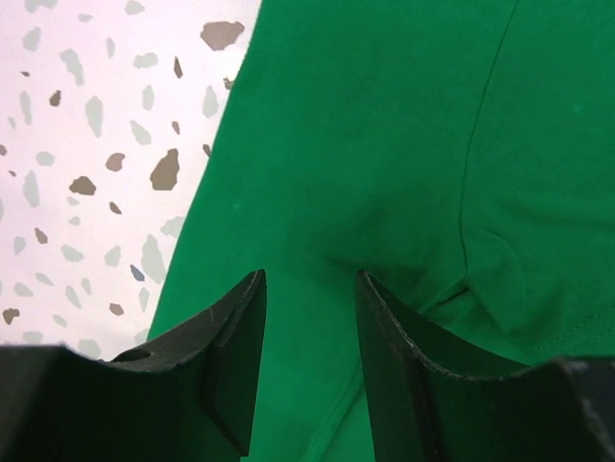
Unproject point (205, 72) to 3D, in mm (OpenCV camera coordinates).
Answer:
(-46, -71, 181)

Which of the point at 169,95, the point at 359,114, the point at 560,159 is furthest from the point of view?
the point at 169,95

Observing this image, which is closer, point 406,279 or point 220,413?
point 220,413

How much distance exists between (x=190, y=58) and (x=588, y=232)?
0.174 m

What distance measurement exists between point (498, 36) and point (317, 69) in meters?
0.064

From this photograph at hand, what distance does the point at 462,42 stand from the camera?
13.4 cm

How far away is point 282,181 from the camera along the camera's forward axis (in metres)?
0.171

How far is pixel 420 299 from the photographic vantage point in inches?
6.21

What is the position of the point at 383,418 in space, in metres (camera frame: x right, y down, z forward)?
(0.017, 0.043, 0.091)

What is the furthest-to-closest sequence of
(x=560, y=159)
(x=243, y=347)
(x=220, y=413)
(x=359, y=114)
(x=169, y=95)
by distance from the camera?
(x=169, y=95)
(x=359, y=114)
(x=560, y=159)
(x=243, y=347)
(x=220, y=413)

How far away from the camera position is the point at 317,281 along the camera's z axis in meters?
0.177

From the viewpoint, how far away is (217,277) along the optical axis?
19.9cm

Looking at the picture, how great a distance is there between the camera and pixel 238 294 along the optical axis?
0.386ft

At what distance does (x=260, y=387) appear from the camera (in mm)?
198

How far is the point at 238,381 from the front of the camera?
96 mm

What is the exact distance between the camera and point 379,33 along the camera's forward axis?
14.3 cm

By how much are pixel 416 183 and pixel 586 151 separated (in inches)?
2.17

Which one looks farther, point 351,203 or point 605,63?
point 351,203

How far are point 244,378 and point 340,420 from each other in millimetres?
101

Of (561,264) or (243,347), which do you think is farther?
(561,264)

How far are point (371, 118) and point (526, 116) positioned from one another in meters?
0.053

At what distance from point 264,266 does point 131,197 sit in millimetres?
86

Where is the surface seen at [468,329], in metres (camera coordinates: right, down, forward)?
(0.063, 0.038, 0.155)
